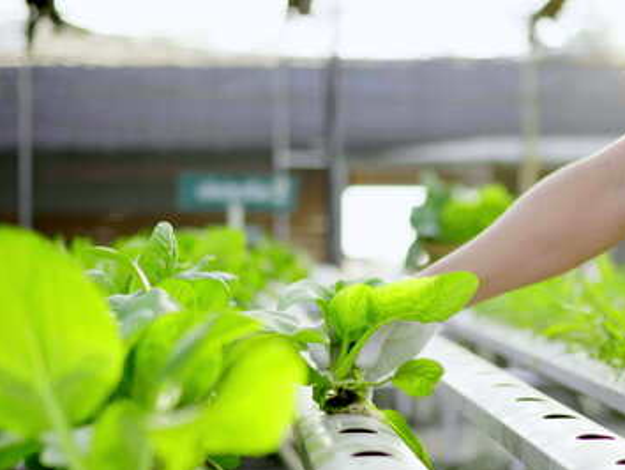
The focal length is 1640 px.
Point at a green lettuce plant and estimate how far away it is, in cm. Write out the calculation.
Position in the image: (376, 340)
Opposite edges: (309, 375), (477, 281)
Apparent size = √((477 - 309)² + (375 - 281)²) = 193 px
True size ≈ 22.8 cm
Depth = focal length · true size / apparent size = 1640 · 22.8 / 193 = 193.7 cm
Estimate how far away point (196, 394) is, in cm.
153.7
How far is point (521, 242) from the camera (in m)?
2.27
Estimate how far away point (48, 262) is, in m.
1.34
